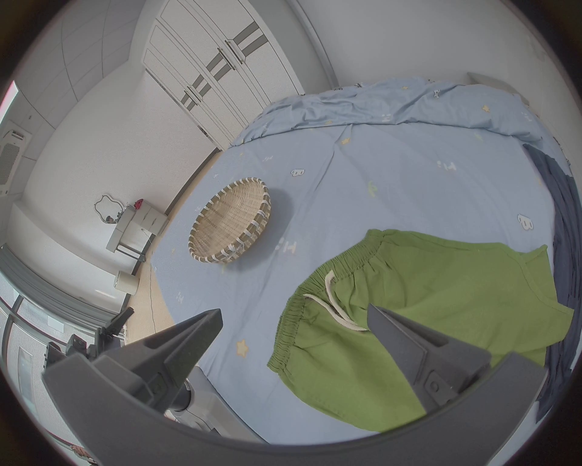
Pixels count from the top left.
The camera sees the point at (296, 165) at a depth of 0.492m.
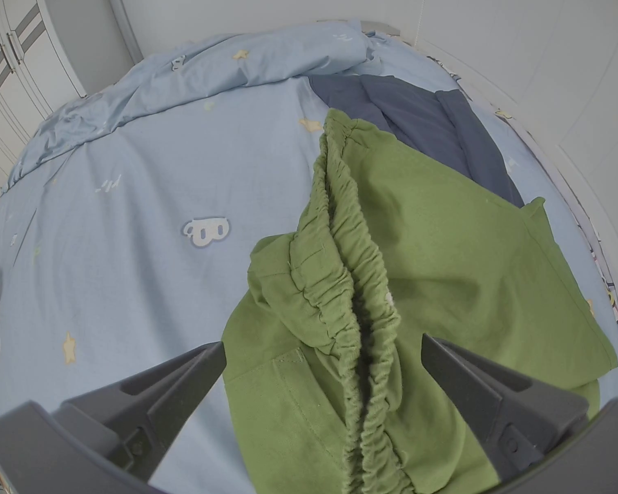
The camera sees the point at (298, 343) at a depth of 0.124m.
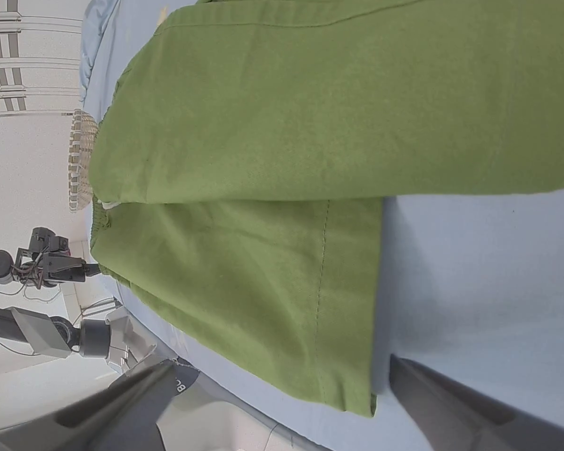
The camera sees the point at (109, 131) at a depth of 0.214m.
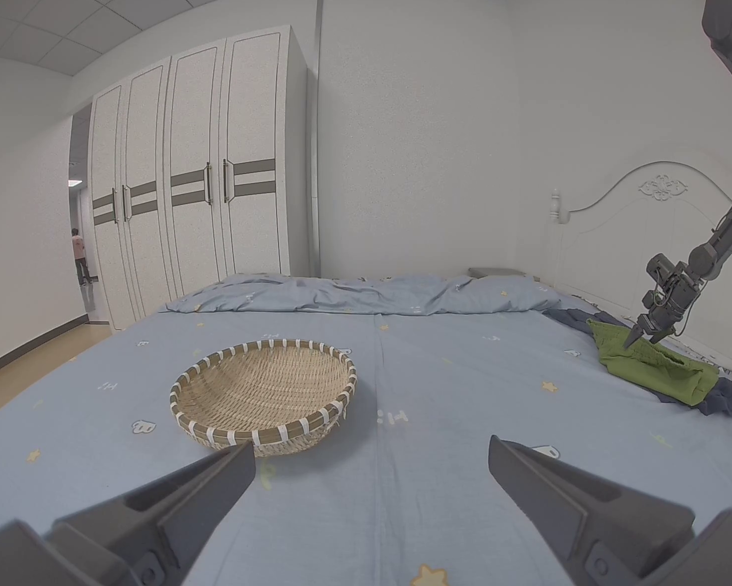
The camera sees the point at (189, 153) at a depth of 1.237m.
